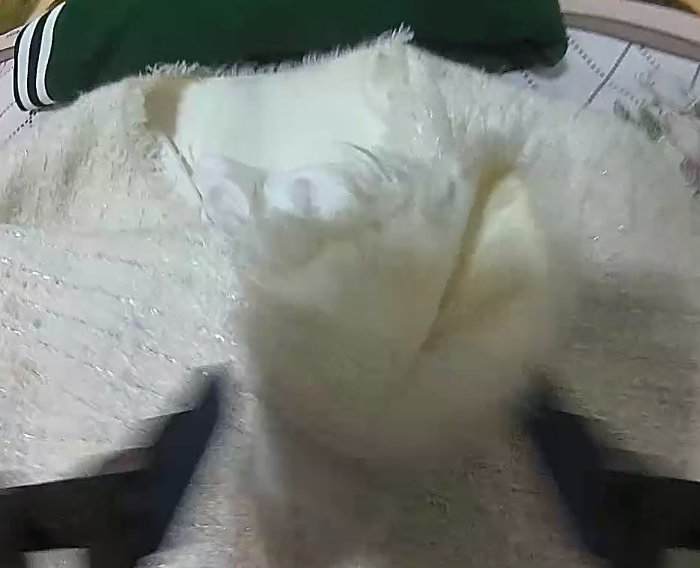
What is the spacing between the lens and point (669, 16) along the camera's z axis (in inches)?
9.96

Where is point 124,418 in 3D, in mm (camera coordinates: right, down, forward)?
(-107, 65, 194)

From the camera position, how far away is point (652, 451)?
0.474 feet

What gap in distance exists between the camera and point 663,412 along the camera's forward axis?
15.0 cm

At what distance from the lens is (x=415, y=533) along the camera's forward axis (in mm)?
153

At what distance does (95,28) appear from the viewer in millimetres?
237

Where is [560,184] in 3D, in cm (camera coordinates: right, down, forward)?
(9.8, -4.5, 19.6)

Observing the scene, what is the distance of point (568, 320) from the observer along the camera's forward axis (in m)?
0.17

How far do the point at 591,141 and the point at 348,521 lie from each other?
211mm

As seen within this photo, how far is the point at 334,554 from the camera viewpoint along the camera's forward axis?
154 millimetres

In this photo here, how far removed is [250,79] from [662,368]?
26.1 cm

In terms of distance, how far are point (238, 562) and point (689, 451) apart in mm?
186

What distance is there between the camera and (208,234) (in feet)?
0.72

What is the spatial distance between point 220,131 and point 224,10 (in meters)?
0.08

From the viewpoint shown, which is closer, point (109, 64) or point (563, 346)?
point (563, 346)

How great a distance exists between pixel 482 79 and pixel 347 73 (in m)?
0.07

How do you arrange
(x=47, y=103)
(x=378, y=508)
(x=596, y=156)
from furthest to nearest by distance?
(x=47, y=103) > (x=596, y=156) > (x=378, y=508)

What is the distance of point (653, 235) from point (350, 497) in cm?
17.7

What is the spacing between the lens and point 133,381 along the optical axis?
0.20 m

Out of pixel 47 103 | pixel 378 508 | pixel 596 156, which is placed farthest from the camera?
pixel 47 103

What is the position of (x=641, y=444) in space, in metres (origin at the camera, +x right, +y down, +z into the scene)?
(0.112, 0.066, 0.147)

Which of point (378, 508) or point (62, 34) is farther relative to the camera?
point (62, 34)
